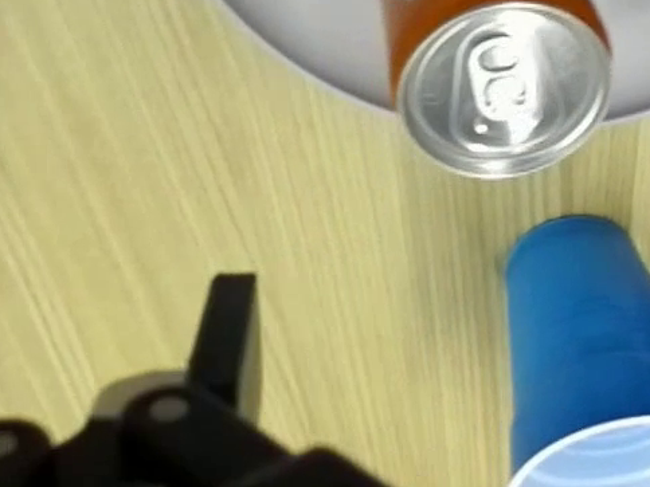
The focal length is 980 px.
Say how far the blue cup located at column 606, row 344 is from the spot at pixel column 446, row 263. 10 cm
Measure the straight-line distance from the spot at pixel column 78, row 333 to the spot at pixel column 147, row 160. 11 cm
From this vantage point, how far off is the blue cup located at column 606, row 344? 35 cm
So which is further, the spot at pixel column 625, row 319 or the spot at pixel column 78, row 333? the spot at pixel column 78, row 333
